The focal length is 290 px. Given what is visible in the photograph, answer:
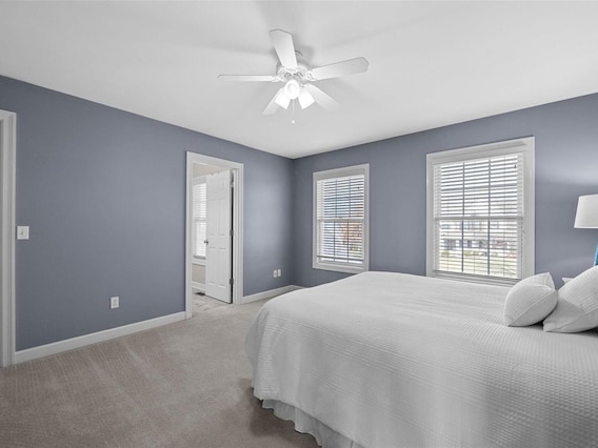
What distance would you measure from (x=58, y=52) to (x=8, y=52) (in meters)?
0.36

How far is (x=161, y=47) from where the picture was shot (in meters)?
2.09

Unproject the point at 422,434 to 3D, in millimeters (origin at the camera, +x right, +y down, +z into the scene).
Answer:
(523, 893, 1221)

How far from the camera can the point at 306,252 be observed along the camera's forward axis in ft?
17.1

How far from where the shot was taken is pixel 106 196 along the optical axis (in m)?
3.12

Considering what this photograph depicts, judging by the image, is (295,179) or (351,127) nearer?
(351,127)

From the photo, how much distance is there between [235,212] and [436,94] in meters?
3.11

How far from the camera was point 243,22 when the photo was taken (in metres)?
1.81

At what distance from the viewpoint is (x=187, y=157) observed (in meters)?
3.81

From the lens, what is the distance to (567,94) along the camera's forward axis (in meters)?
2.74

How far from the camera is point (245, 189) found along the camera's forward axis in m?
4.60

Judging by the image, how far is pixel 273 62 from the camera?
2.24 meters

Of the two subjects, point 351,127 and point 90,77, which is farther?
point 351,127

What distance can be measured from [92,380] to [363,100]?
3.42 metres

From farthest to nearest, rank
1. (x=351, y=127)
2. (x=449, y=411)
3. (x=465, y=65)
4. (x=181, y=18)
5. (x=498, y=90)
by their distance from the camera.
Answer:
1. (x=351, y=127)
2. (x=498, y=90)
3. (x=465, y=65)
4. (x=181, y=18)
5. (x=449, y=411)

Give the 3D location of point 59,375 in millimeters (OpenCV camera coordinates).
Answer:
(-1929, 1226, 2348)

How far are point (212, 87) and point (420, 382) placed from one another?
2739mm

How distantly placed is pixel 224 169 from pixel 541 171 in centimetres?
429

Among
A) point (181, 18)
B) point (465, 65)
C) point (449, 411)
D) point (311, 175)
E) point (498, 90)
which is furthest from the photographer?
point (311, 175)

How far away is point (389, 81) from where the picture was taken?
2.52 m

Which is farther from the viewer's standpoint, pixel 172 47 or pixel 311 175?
pixel 311 175

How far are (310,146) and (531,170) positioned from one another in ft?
9.37

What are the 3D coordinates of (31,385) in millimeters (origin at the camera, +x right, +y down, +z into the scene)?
(-2023, 1221, 2202)
